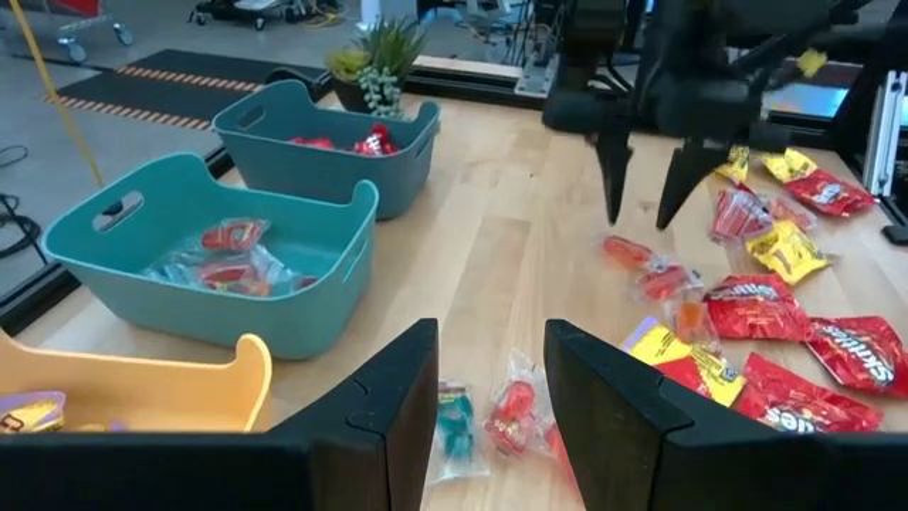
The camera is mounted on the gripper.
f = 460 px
Query: Which sideways direction, right or left, would bring the gripper nearer to the red packet at pixel [856, 342] as the camera sees it?
Result: right
Query: Tearing strips off a print of this image starting at its bottom, which of the red packet at pixel [856, 342] or the yellow packet at pixel [783, 249] is torn away first?
Result: the red packet
Query: With sorted(objs, key=lambda o: -o.x), would the yellow packet at pixel [783, 249] appear before or after a detection at the image's centre column?
Result: before
